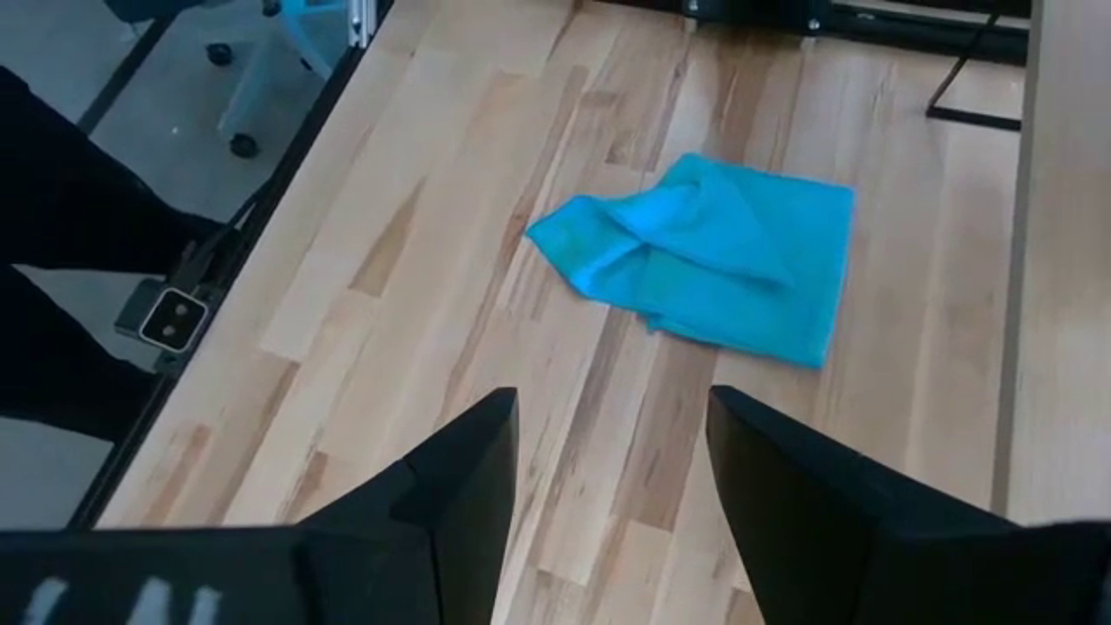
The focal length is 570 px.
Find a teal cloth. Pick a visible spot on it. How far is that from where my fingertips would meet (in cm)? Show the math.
Where the fingertips would meet: pixel (621, 408), depth ≈ 10.9 cm
Teal cloth: pixel (712, 252), depth ≈ 42.0 cm
Ahead = object depth − fingertip depth = 42.0 − 10.9 = 31.1 cm
Right of the fingertips ≈ 9.8 cm
Down from the fingertips ≈ -6.3 cm
Distance = √(ahead² + right² + down²) = √(31.1² + 9.8² + (-6.3)²) = 33.2 cm
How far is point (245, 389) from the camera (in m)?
0.443
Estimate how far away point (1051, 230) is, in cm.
27.3
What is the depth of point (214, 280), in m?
0.471
